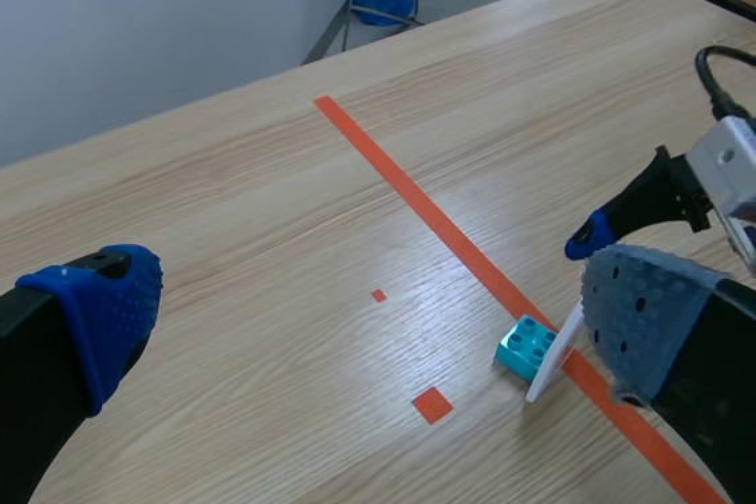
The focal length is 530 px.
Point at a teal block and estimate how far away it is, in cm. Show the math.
Position in the image: (522, 350)
Edges: (511, 369), (539, 323)
Size in pixels = sqrt((539 - 511)^2 + (369 - 323)^2) = 54 px
Physical size ≈ 3.7 cm
Depth = focal length * physical size / size in pixels = 530 * 3.7 / 54 = 36.3 cm
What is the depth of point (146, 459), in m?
0.322
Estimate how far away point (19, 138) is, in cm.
88.4
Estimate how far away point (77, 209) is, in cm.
45.1
